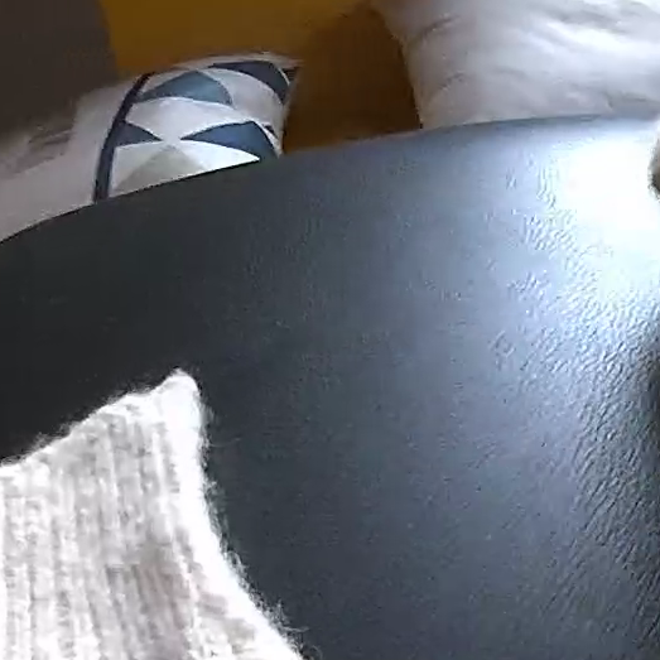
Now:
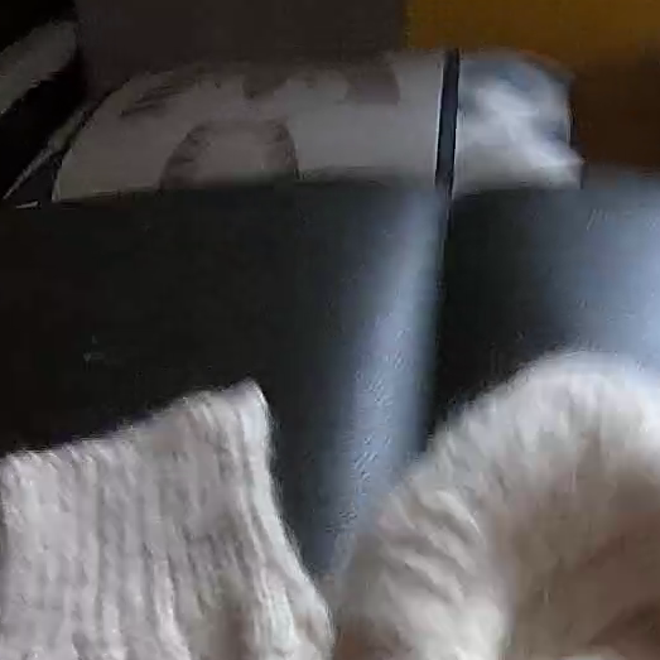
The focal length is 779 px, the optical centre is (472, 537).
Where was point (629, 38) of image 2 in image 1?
[344, 5]
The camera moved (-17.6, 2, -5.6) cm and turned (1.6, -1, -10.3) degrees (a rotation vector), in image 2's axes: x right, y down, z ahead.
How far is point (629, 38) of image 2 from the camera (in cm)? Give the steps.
In image 1: (344, 5)
Lens distortion: too large to triangulate
Depth by eye ≈ 65.1 cm
